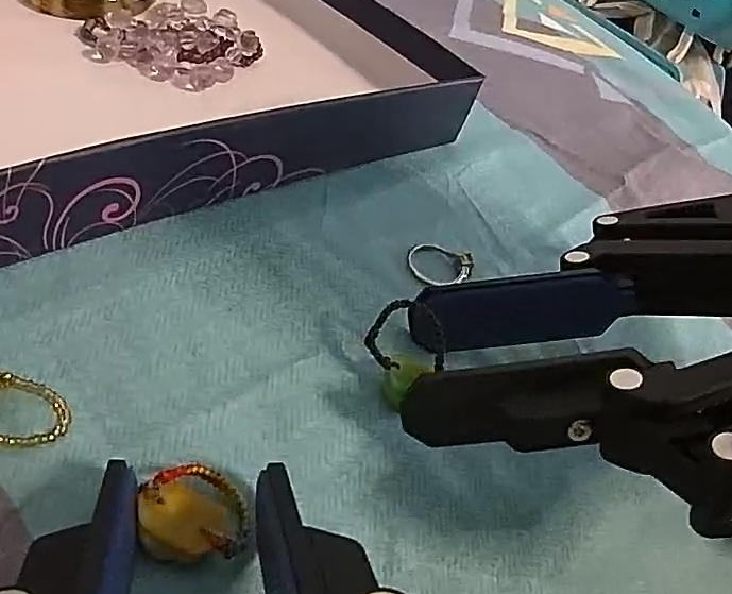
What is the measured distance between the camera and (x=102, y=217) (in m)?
0.16

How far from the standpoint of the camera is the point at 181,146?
0.16m

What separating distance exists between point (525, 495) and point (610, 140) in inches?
9.24

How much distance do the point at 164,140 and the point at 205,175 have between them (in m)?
0.02

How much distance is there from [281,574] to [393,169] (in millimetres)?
169

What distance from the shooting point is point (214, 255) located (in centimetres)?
17.2

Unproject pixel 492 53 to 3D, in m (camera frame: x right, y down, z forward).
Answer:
(0.077, -0.135, 0.350)

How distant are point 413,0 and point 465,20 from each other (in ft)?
0.11

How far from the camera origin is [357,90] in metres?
0.26

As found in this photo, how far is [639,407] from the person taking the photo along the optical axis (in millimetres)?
115

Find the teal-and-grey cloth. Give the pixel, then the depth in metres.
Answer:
[208,317], 0.157 metres

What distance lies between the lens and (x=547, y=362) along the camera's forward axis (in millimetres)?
135

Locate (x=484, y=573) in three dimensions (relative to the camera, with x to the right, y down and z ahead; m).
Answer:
(0.030, 0.061, 0.138)

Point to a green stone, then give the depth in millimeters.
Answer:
(5,404), 121 millimeters

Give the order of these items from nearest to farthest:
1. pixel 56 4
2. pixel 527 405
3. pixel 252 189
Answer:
pixel 527 405, pixel 252 189, pixel 56 4

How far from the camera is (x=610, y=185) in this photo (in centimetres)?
28.9

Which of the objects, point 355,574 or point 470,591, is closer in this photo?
point 355,574

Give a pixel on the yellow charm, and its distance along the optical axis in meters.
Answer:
(187, 521), 0.112 meters

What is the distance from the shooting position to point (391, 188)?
222mm

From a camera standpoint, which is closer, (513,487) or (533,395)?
(533,395)

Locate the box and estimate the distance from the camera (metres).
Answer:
[17, 232], 0.138 metres
